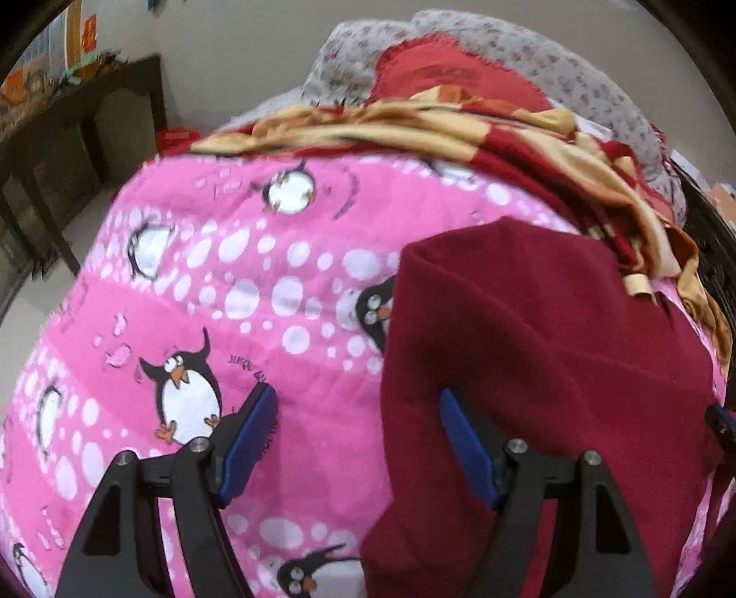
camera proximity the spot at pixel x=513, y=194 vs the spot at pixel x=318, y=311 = the spot at pixel x=318, y=311
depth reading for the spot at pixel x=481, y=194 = 16.8cm
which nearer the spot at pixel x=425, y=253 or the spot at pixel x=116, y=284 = the spot at pixel x=425, y=253
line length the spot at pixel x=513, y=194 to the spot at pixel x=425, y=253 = 12.1cm
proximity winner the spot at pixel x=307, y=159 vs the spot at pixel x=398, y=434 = the spot at pixel x=398, y=434
